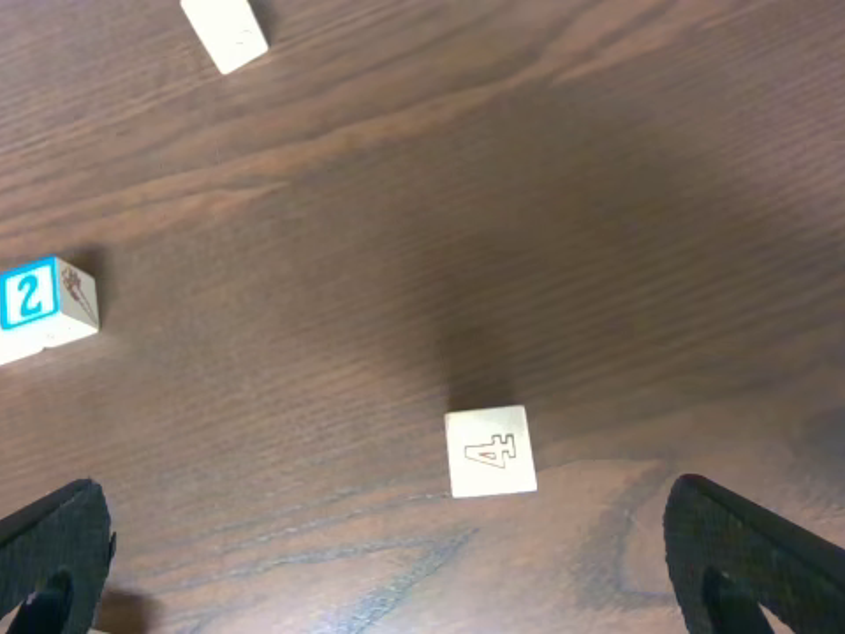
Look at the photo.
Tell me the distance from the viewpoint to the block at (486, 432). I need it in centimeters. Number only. 20.6
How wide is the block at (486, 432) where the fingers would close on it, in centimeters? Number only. 2.9
